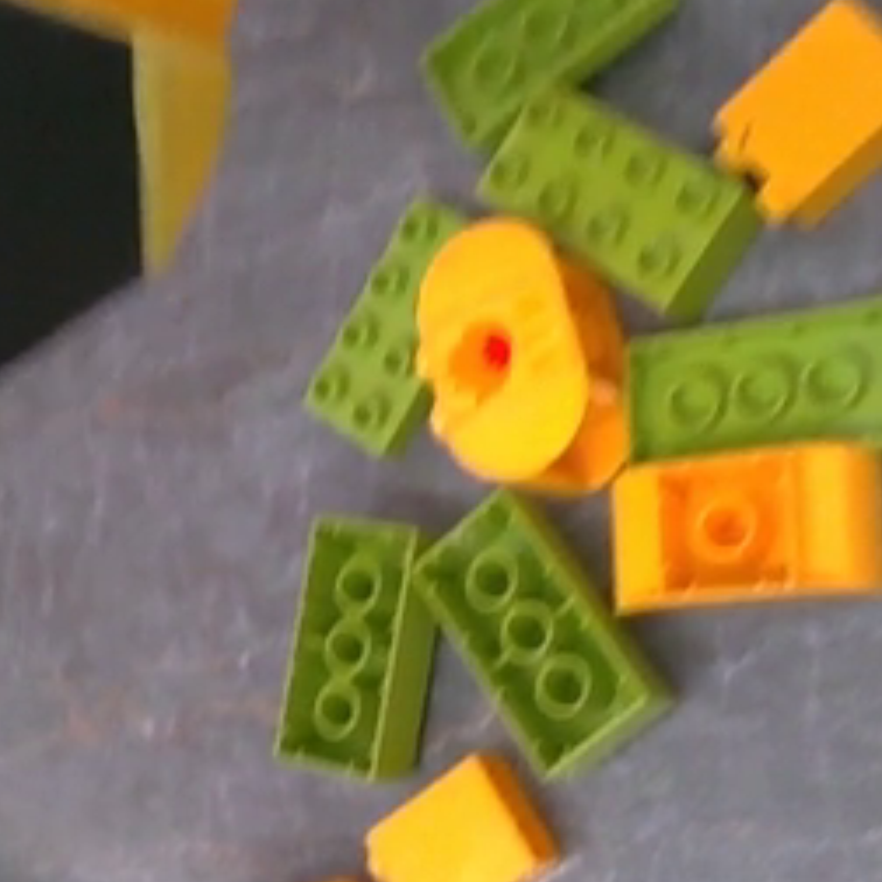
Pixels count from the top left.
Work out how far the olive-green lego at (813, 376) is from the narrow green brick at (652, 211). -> 5.5 centimetres.
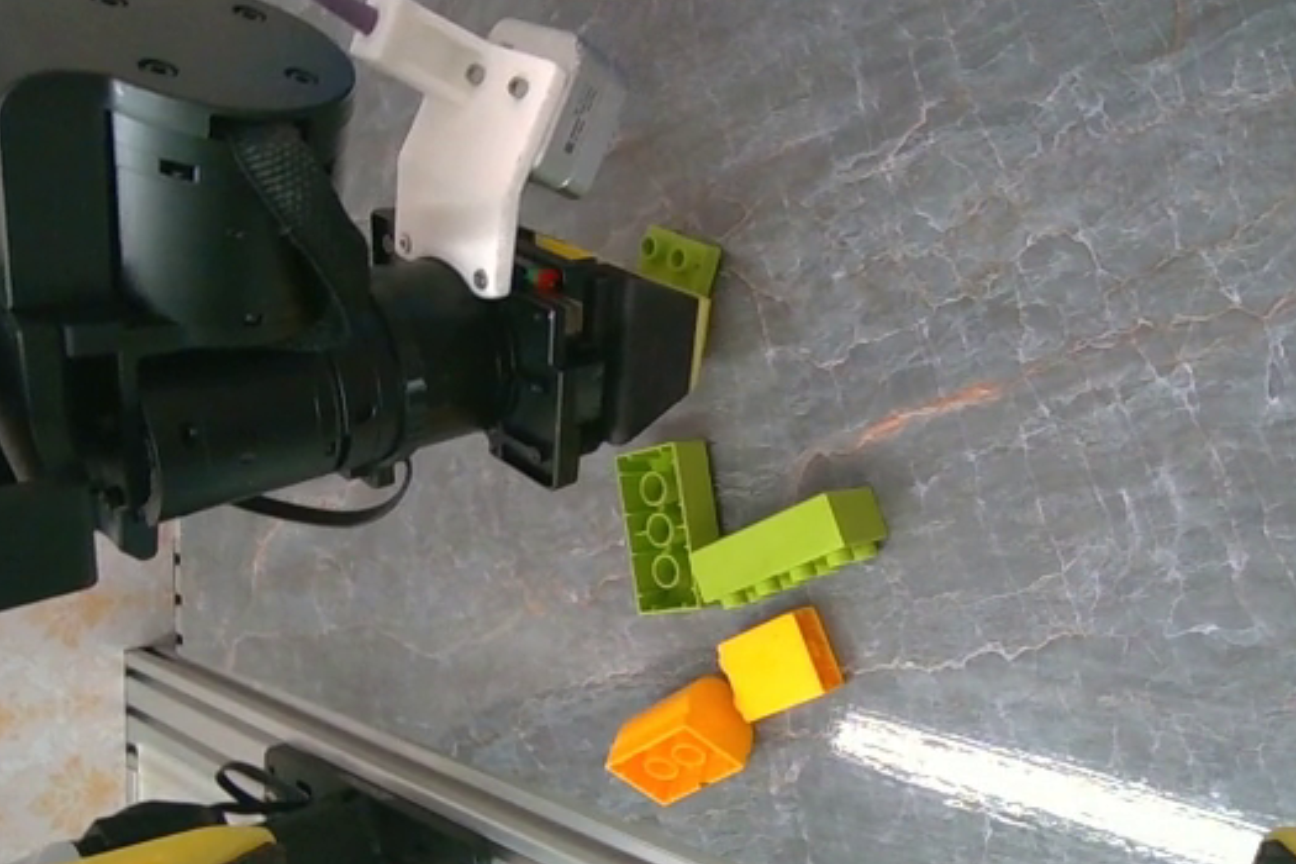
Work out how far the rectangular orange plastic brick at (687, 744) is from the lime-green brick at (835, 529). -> 10.7 centimetres.
